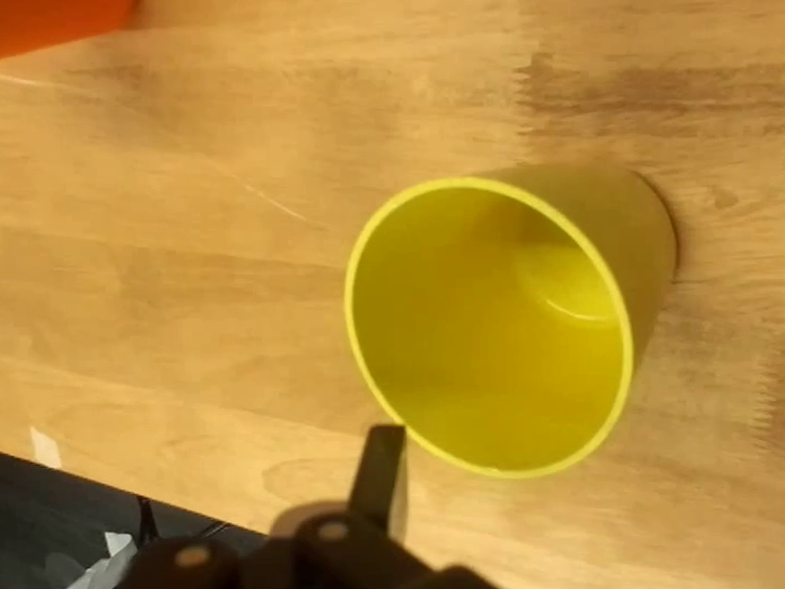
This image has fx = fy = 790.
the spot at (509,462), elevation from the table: 3.3 inches
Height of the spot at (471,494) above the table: 0.0 inches
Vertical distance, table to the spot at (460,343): 1.5 inches
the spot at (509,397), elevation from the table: 2.1 inches
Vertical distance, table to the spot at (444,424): 2.9 inches
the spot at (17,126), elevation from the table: 0.0 inches
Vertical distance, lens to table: 9.5 inches
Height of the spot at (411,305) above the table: 2.0 inches
